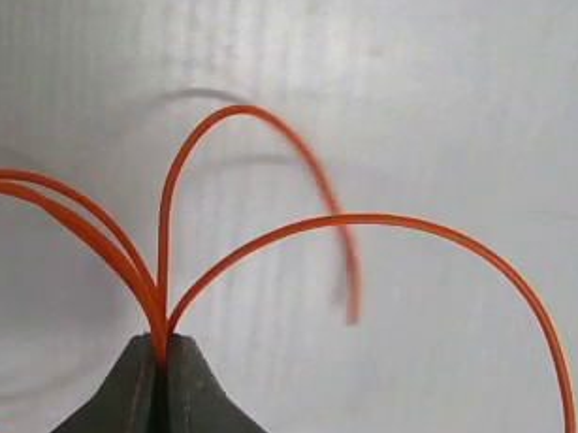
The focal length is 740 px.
<question>Tell me the distance from the viewpoint to the spot at pixel column 224, row 123.
(1) 29.4 centimetres (2) 94.1 centimetres (3) 16.5 centimetres (4) 52.6 centimetres</question>
<answer>3</answer>
<question>Straight-line distance, the spot at pixel column 91, row 358 to the spot at pixel column 272, row 17?
(1) 8.8 centimetres (2) 2.1 centimetres (3) 4.3 centimetres (4) 1.0 centimetres</question>
<answer>1</answer>
<question>Give me the range from the camera to the spot at pixel column 272, row 17.
(1) 7.7 centimetres (2) 33.8 centimetres (3) 16.1 centimetres</question>
<answer>3</answer>
<question>Depth reading at the spot at pixel column 386, row 85?
(1) 17.3 centimetres (2) 10.5 centimetres</question>
<answer>1</answer>
<question>Compute the depth of the spot at pixel column 104, row 140 in camera coordinates.
(1) 15.8 centimetres (2) 25.6 centimetres (3) 9.8 centimetres (4) 41.4 centimetres</question>
<answer>1</answer>
<question>Compute the depth of the spot at pixel column 260, row 96 in camera coordinates.
(1) 7.6 centimetres (2) 16.6 centimetres</question>
<answer>2</answer>
<question>does the spot at pixel column 91, row 358 exceed 9 centimetres in distance from the camera
(1) Yes (2) No</question>
<answer>1</answer>
